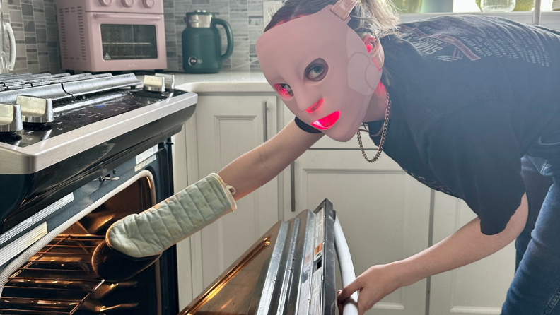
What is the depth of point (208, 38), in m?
1.705
